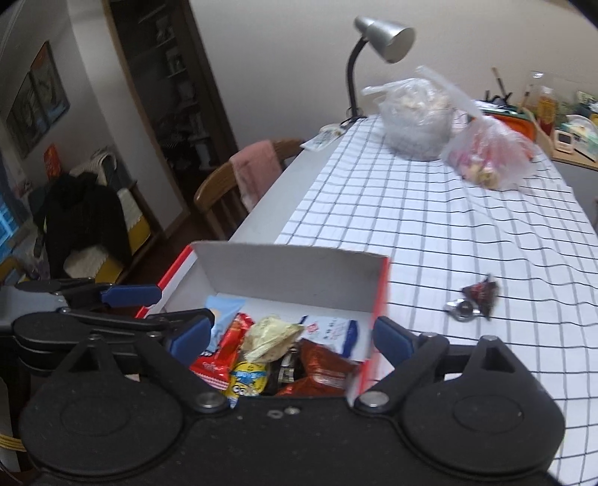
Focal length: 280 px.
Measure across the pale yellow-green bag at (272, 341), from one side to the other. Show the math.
True span ~ 4.8 cm
Edges: (254, 324), (284, 353)
Span in pixels = sqrt((284 - 254)**2 + (353 - 324)**2) = 42 px
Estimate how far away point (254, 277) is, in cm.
39.1
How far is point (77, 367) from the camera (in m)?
0.06
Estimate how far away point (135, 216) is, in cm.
169.0
